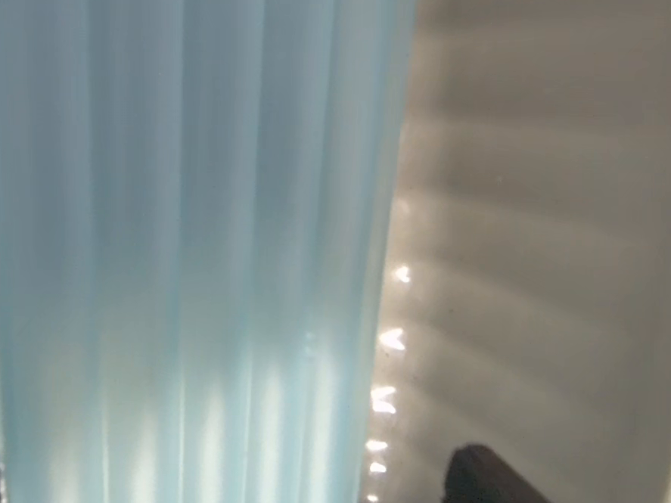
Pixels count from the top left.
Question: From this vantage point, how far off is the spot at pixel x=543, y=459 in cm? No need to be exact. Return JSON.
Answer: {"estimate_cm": 13}

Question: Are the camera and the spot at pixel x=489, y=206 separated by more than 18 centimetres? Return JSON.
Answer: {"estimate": false}

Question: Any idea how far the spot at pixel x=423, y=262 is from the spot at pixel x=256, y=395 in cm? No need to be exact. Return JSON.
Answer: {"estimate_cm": 5}

